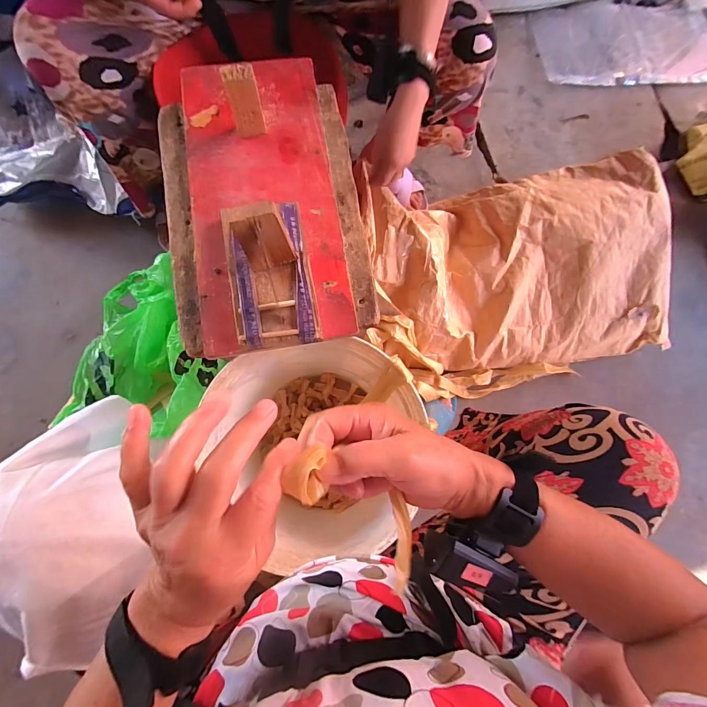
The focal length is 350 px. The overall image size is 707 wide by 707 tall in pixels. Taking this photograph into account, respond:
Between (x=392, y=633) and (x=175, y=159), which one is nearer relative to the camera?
(x=392, y=633)

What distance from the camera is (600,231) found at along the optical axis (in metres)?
0.699

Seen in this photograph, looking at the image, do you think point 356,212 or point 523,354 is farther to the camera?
point 523,354

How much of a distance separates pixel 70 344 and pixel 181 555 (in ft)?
2.750

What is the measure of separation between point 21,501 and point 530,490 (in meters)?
0.459

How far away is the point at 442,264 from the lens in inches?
27.22

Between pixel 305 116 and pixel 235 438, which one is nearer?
pixel 235 438

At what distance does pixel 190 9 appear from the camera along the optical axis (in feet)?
1.436

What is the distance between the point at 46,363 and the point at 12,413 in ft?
0.435

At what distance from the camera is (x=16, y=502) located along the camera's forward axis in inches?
13.26

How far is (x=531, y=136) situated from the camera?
93.5cm

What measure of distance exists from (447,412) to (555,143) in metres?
0.784

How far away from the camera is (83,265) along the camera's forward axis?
841 millimetres

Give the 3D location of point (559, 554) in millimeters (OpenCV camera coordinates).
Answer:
(148, 145, 253)

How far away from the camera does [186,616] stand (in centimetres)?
22.2

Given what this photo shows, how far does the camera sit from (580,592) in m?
0.258

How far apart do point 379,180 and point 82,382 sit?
27.66 inches

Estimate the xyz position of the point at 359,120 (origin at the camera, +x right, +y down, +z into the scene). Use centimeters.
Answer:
(1.5, -60.0, 90.6)

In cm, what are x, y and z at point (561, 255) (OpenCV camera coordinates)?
(42.7, -20.2, 72.3)

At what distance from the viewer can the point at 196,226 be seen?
407mm

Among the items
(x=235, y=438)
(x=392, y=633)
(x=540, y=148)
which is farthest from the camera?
(x=540, y=148)

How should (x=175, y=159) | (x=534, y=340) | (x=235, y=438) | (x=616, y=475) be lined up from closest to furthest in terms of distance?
(x=235, y=438) < (x=616, y=475) < (x=175, y=159) < (x=534, y=340)

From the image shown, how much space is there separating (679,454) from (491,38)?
37.76 inches
